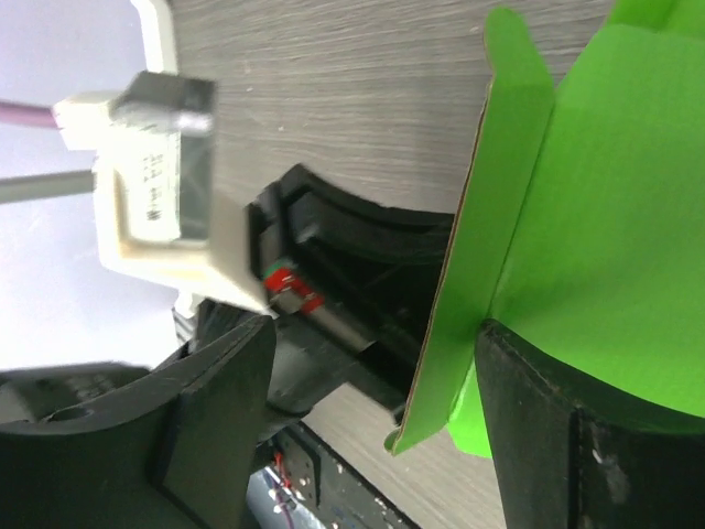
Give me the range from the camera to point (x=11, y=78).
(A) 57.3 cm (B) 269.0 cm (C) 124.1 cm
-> A
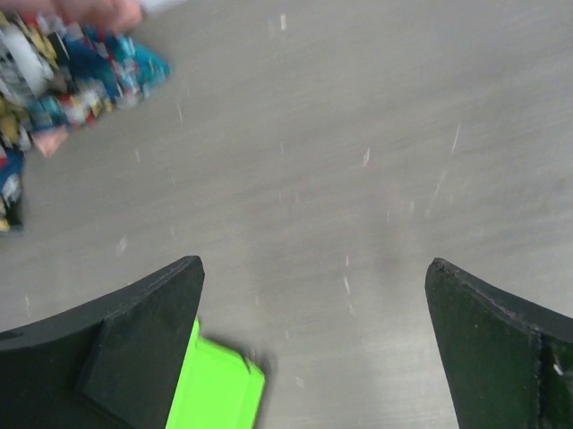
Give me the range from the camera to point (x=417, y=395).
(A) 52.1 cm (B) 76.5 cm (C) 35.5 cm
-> C
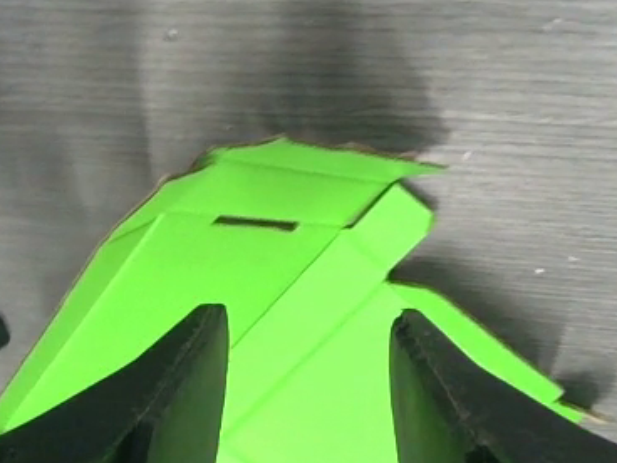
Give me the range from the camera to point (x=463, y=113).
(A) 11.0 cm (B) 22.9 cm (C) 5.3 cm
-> B
